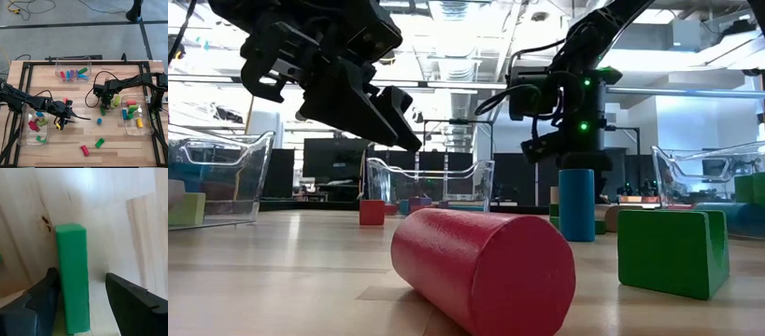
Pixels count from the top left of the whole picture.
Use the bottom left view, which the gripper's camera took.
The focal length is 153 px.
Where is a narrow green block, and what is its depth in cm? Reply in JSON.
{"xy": [72, 269], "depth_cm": 8.0}
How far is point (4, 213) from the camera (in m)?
0.09
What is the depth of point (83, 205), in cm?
9.4
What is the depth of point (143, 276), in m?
0.12
